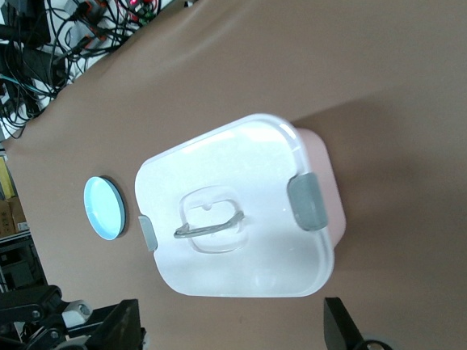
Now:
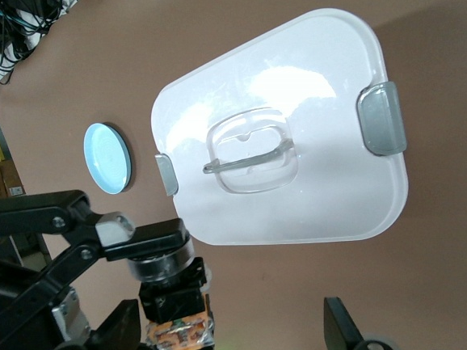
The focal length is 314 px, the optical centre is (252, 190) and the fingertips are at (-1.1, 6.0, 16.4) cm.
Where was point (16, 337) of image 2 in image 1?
out of view
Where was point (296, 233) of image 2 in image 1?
[252, 289]
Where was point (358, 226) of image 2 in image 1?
[297, 286]
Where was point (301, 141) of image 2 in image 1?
[250, 214]
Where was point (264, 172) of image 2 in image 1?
[224, 236]
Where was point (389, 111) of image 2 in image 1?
[311, 196]
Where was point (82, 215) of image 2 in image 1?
[54, 306]
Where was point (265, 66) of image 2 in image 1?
[220, 153]
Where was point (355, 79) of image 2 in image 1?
[285, 170]
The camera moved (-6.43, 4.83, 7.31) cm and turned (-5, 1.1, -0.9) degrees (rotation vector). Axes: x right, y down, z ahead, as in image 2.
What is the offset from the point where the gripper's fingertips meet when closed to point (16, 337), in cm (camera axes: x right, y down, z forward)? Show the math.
Match in image 1: out of view, so can't triangulate
Depth: about 15.7 cm
Right of the camera = (x - centre x) * depth / focal length = (16 - 252) * 15.7 / 314 = -11.8 cm
Down from the camera = (y - centre y) * depth / focal length = (337 - 190) * 15.7 / 314 = 7.4 cm
Offset = (right, down, depth) - fingertips = (-11.8, 7.4, 15.7) - (-1.1, 6.0, 16.4) = (-10.7, 1.4, -0.7) cm
Between the fingers? no
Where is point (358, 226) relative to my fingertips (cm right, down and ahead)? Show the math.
Match in image 1: (297, 286)
Lens distortion: small
Corrected for the turn = (297, 286) rotated by (5, -1.1, 0.9) degrees = (289, 257)
Disparity in x = 289 - 358 = -69 px
Pixels from centre = 289 - 252 = 37 px
Depth = (focal length * move right - pixels from centre * move ahead) / disparity = (314 * (-6.43) - 37 * 7.31) / (-69) = (-2019.02 - 270.47) / (-69) = -2289.49 / (-69) = 33.2 cm
Right of the camera = (x - centre x) * depth / focal length = (358 - 252) * 33.2 / 314 = 11.2 cm
Down from the camera = (y - centre y) * depth / focal length = (226 - 190) * 33.2 / 314 = 3.8 cm
Offset = (right, down, depth) - fingertips = (11.2, 3.8, 33.2) - (-1.1, 6.0, 16.4) = (12.3, -2.2, 16.8) cm
Between the fingers? no
